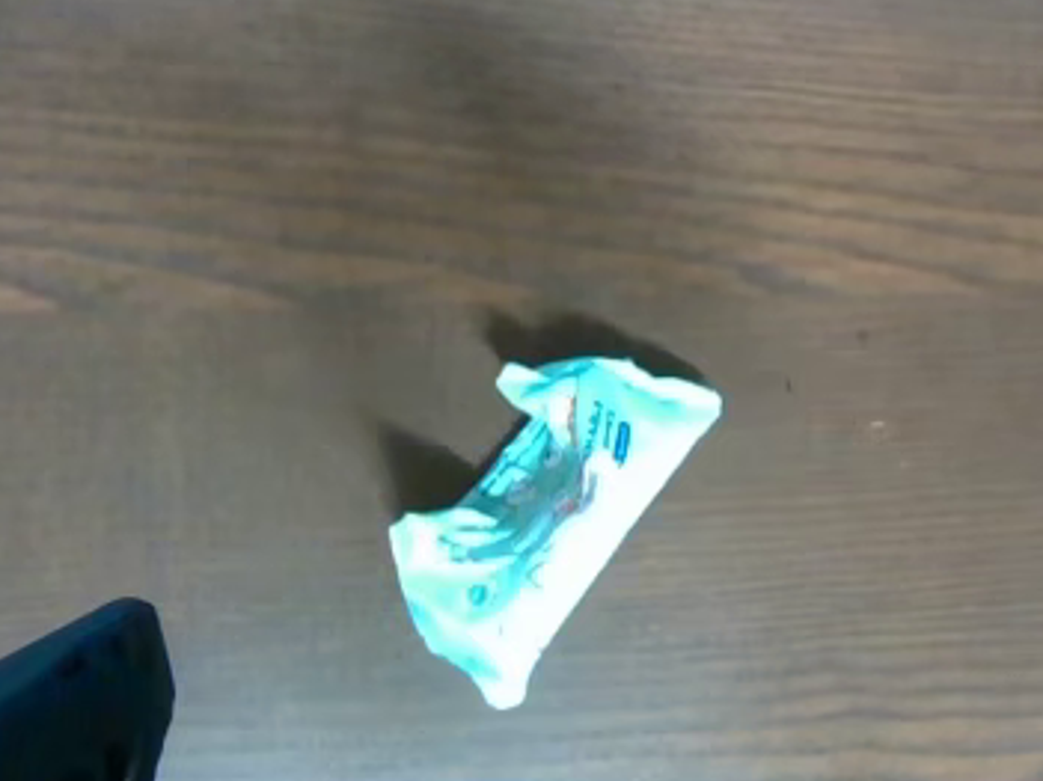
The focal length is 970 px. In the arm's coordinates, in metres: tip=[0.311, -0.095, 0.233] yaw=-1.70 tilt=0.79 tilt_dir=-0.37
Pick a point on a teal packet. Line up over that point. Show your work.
Teal packet: pixel (500, 556)
Spot straight below the gripper: (457, 627)
Error right in the image ≈ 0.012 m
Error up in the image ≈ 0.021 m
Image right, in the arm's axes = (cos(yaw), sin(yaw)) = (cos(-1.70), sin(-1.70)) = (-0.129, -0.992)
Image up, in the arm's axes = (-sin(yaw), cos(yaw)) = (0.992, -0.129)
Move = error right × image right + error up × image up = 0.012 × (-0.129, -0.992) + 0.021 × (0.992, -0.129) = (0.019, -0.015) m
New position = tip + move = (0.311, -0.095) + (0.019, -0.015) = (0.330, -0.110) m
Length of the move = √(0.019² + (-0.015)²) = 0.024 m
Lined up already (within 0.02 m)? 0.024 ≥ 0.02, so no
